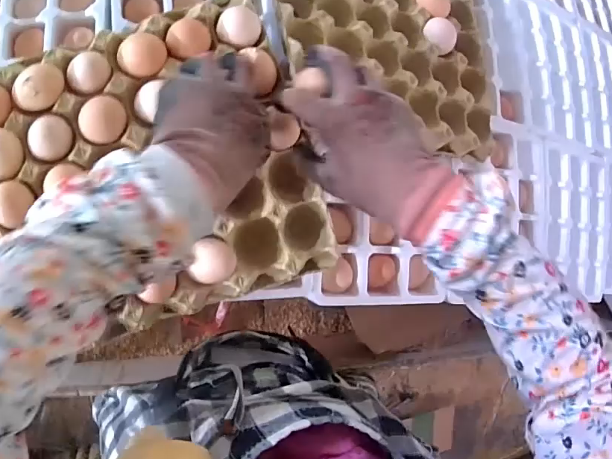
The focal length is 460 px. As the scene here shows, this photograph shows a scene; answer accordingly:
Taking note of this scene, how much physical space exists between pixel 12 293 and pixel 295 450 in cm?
19.0

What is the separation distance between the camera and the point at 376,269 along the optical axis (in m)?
0.54

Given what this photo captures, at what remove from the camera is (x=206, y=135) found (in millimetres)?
287

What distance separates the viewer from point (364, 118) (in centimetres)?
30.7

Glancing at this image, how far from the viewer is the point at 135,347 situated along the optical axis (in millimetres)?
628

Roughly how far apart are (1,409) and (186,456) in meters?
0.11

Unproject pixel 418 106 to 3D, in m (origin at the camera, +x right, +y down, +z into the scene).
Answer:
(0.131, -0.139, 0.499)

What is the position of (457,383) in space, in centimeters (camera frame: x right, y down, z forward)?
(62.1, 57.7, 167.3)

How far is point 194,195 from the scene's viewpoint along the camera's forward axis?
0.878 feet

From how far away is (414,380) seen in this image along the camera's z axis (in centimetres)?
157.5

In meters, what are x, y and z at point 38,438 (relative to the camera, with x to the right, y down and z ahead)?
(-0.735, 0.587, 1.027)

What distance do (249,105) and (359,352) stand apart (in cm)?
44.1

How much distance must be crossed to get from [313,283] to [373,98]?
0.817ft

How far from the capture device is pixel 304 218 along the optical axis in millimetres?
436

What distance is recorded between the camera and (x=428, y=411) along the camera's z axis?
151.5 centimetres

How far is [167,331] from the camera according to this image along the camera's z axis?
25.91 inches
